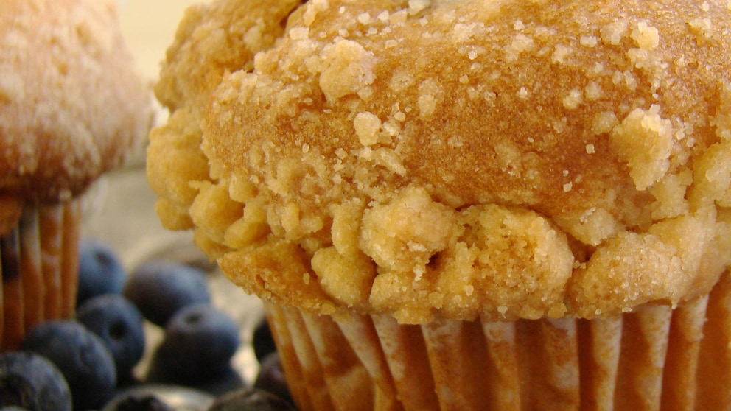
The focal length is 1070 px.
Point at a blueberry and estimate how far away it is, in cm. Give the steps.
Position in the image: (197, 345)
Edge pixels: (163, 375), (229, 316)
Apparent span = √((229 - 163)² + (375 - 316)²) = 89 px
Real span ≈ 1.5 cm
Distance = focal length × real span / apparent span = 1070 × 1.5 / 89 = 18.0 cm
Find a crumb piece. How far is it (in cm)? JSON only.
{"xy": [644, 145], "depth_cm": 11.2}
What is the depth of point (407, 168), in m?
0.116
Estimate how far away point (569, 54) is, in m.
0.114
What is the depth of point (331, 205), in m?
0.119
